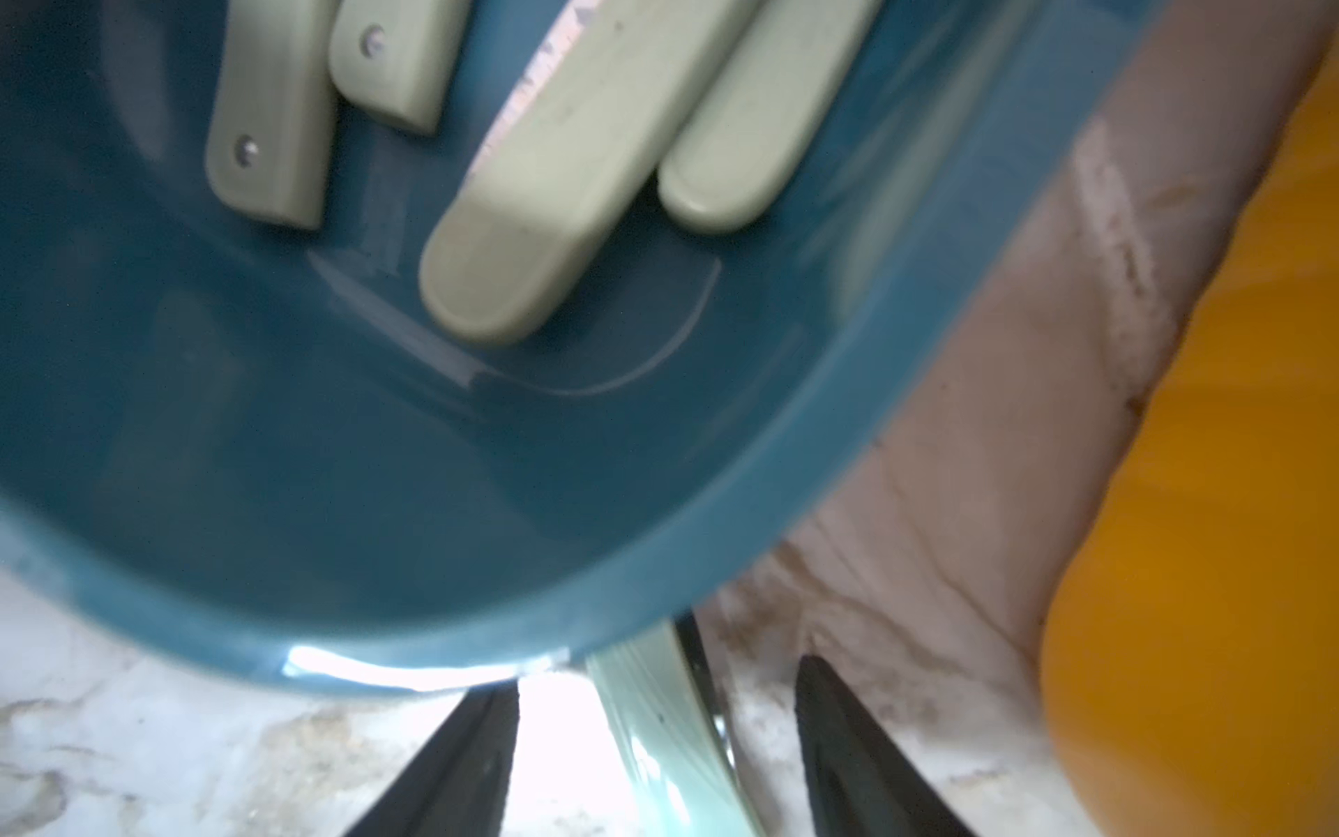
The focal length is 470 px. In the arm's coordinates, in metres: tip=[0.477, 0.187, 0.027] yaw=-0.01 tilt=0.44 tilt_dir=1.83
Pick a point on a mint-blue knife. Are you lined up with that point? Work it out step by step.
Mint-blue knife: pixel (651, 731)
Where the gripper would land: (663, 680)
Error right in the picture ≈ -0.002 m
Error up in the picture ≈ -0.011 m
Picture right, in the arm's axes = (cos(yaw), sin(yaw)) = (cos(-0.01), sin(-0.01)) = (1.000, -0.010)
Picture up, in the arm's axes = (-sin(yaw), cos(yaw)) = (0.010, 1.000)
Move = error right · picture right + error up · picture up = -0.002 · (1.000, -0.010) + (-0.011) · (0.010, 1.000) = (-0.002, -0.011) m
New position = tip + move = (0.477, 0.187) + (-0.002, -0.011) = (0.475, 0.176) m
Distance to move = √((-0.002)² + (-0.011)²) = 0.011 m
Lined up (within 0.02 m)? 0.011 < 0.02, so yes
